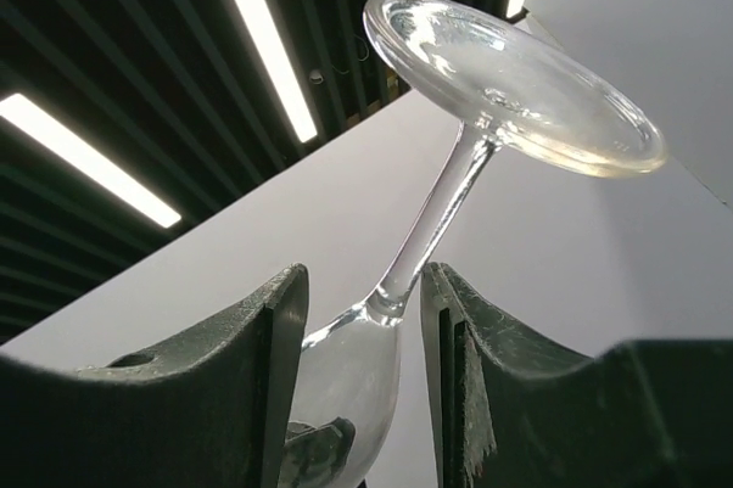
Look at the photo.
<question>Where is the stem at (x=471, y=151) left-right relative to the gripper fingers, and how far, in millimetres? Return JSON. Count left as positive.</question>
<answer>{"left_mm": -27}</answer>
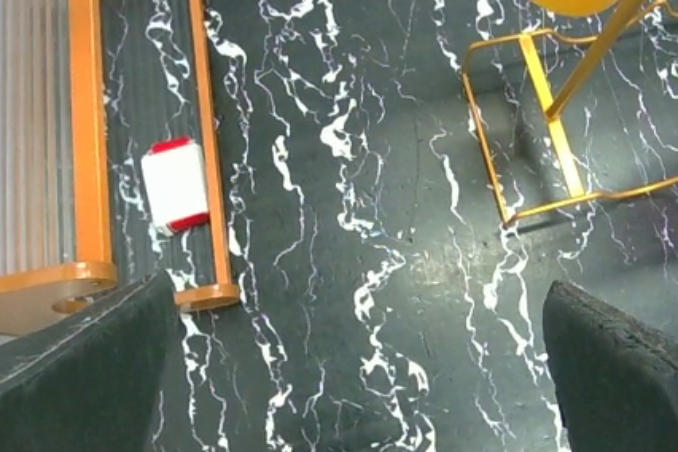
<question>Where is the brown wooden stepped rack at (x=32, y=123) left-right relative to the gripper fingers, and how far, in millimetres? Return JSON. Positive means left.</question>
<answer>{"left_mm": 227}</answer>
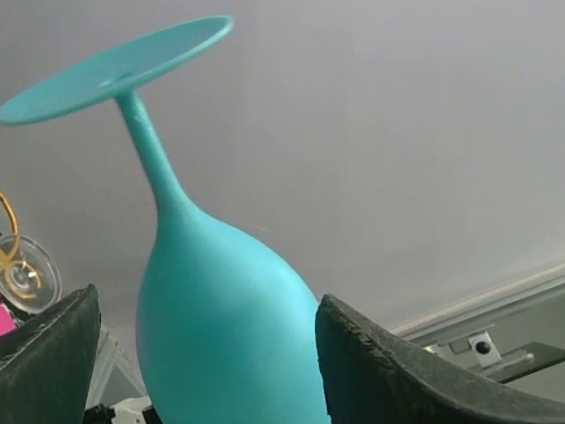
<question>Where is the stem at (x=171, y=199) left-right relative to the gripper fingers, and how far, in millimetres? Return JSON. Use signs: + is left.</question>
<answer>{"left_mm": 11}</answer>
